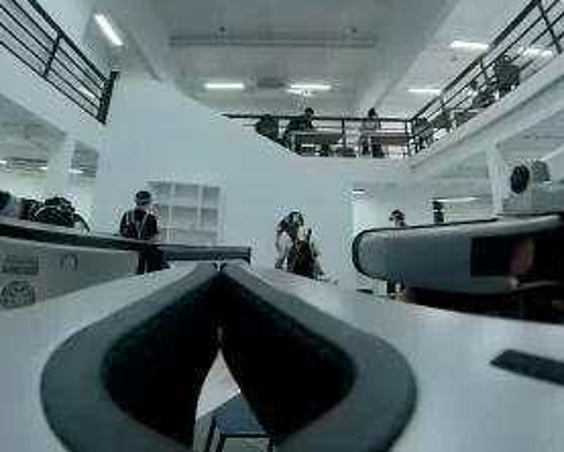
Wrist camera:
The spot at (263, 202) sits 4.40 m from the camera.
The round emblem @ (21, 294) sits 0.60 m from the camera.
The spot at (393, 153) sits 6.09 m from the camera.
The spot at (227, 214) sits 4.27 m from the camera.
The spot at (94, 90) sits 3.82 m from the camera.
